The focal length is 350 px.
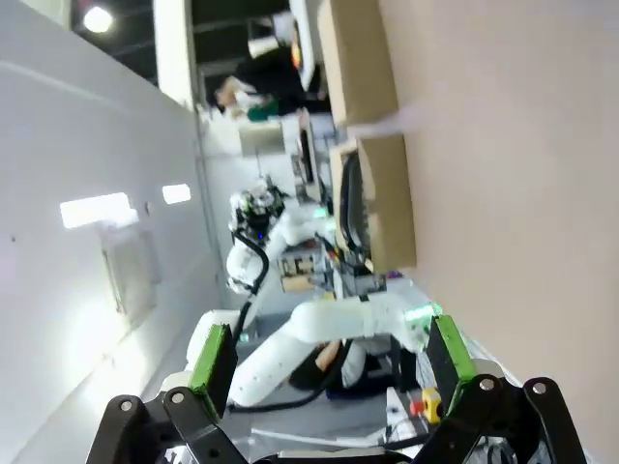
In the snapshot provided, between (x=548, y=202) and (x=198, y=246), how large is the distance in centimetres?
510.4

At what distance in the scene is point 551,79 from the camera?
0.21 metres

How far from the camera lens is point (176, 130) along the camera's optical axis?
15.238 feet

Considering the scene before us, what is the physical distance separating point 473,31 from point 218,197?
19.085ft

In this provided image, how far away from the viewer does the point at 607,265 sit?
0.19 metres

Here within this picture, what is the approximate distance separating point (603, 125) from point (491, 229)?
7.82 inches

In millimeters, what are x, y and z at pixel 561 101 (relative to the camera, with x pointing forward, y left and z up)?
(211, -197, 107)

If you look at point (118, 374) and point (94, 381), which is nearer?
point (94, 381)

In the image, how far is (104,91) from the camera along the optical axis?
2.63m

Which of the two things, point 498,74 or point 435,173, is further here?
point 435,173

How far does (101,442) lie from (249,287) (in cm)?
105.9

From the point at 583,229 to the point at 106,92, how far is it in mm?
3470

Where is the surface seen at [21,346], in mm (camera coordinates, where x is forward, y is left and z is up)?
(1369, 1546, -580)

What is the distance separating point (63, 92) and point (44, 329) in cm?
166.7

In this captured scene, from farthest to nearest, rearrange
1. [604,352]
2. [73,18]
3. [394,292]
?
[73,18] > [394,292] > [604,352]

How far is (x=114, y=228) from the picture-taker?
2671mm

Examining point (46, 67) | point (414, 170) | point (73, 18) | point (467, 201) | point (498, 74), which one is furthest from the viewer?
point (73, 18)

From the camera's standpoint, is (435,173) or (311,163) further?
(311,163)

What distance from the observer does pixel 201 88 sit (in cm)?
540.0

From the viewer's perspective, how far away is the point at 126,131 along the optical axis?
306.8 cm

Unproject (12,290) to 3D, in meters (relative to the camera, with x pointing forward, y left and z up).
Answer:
(1.382, 1.590, -0.277)

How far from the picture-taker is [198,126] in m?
5.54

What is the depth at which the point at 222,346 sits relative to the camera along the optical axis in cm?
13.8
